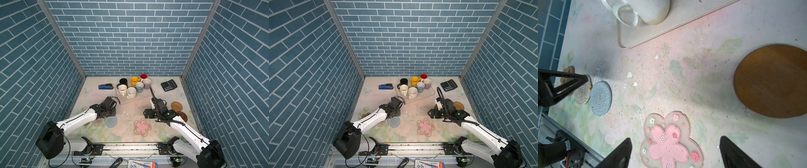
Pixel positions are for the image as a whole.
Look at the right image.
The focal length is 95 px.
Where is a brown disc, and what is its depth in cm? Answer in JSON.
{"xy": [772, 81], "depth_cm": 15.1}
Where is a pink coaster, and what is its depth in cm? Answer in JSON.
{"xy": [667, 142], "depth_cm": 21.6}
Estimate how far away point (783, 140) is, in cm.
14.8
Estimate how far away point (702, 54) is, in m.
0.205
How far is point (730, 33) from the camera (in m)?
0.188
